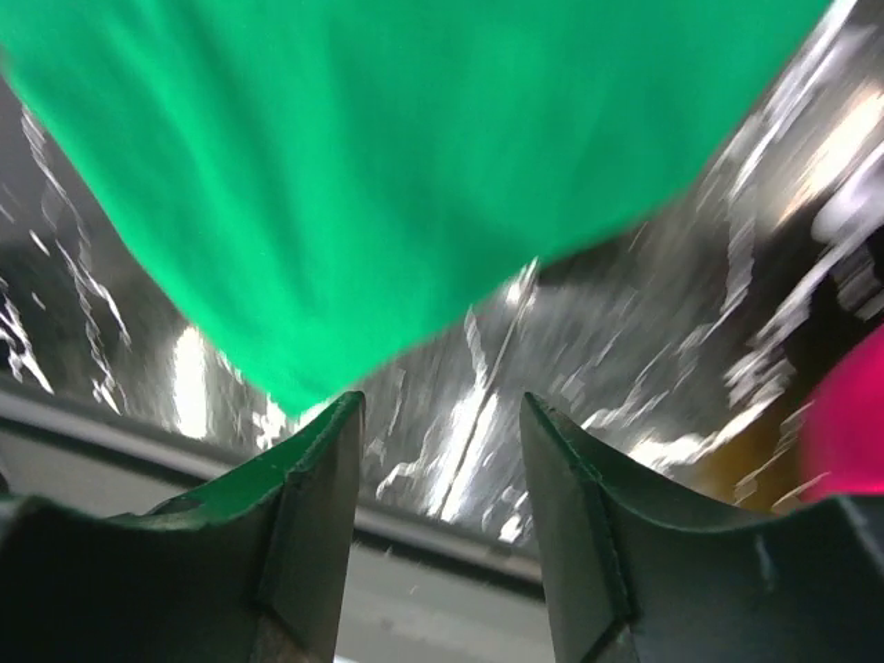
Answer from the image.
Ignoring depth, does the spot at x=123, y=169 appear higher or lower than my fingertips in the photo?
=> higher
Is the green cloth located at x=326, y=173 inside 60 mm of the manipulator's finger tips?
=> no
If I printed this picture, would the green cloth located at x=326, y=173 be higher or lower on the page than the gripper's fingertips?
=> higher
